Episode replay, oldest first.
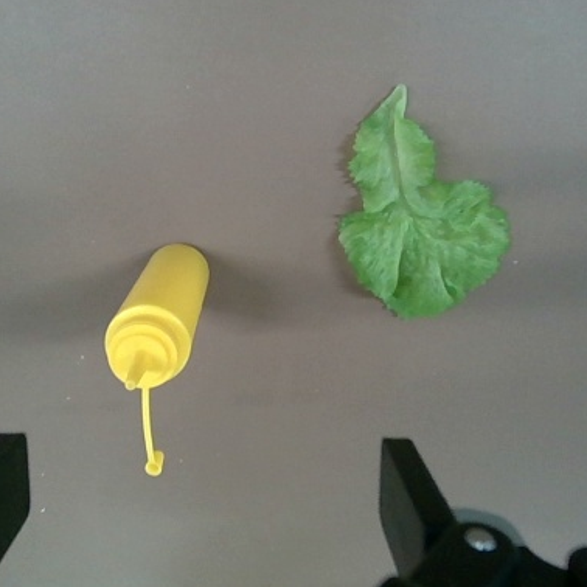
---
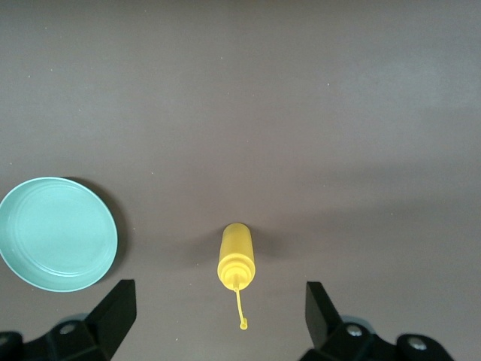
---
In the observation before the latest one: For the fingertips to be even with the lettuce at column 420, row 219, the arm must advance 285 millimetres.
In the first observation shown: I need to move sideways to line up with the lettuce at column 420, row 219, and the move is 139 millimetres to the right.
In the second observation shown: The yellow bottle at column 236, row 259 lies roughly 201 millimetres from the fingertips.
